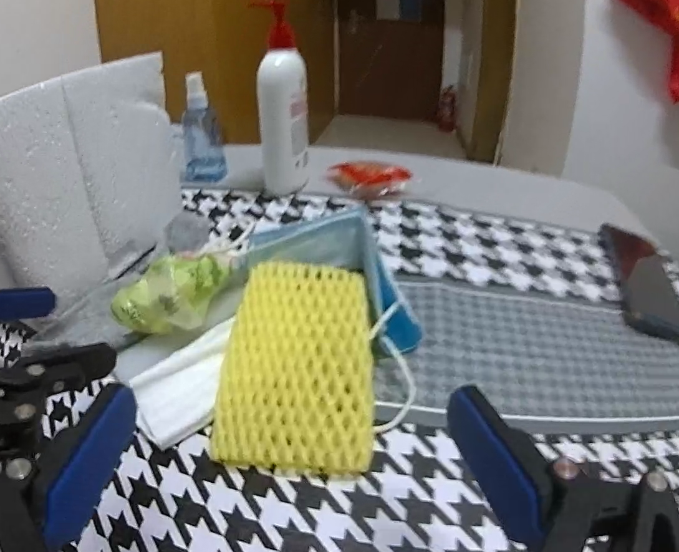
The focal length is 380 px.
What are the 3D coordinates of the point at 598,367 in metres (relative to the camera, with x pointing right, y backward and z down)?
(0.176, -0.207, 0.060)

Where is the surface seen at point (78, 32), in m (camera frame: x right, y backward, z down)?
(-1.020, -1.043, -1.014)

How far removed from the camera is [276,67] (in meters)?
0.309

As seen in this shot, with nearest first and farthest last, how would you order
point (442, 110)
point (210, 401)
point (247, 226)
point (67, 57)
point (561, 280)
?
point (210, 401), point (561, 280), point (247, 226), point (67, 57), point (442, 110)

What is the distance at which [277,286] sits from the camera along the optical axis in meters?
0.205

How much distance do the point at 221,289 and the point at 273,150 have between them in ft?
0.616

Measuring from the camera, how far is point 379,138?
306.3 centimetres

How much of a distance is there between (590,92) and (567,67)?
0.142 m

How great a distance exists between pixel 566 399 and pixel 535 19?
1752mm

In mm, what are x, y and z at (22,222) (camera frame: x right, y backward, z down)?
(-183, -165, -32)

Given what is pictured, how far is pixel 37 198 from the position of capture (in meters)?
0.170

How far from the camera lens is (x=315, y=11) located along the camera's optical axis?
2.430 metres

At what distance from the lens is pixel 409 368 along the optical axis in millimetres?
209

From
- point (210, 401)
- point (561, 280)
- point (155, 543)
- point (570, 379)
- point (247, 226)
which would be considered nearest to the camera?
point (155, 543)

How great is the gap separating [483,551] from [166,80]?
5.433 ft

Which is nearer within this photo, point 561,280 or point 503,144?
point 561,280

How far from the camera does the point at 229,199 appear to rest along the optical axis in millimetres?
378

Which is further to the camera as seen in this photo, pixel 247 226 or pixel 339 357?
pixel 247 226

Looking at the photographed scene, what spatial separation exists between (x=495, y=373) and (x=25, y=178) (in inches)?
11.73

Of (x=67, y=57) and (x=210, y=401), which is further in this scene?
(x=67, y=57)

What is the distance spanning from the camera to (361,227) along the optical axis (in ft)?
0.817

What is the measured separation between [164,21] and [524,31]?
1608 mm

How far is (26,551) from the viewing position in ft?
0.113
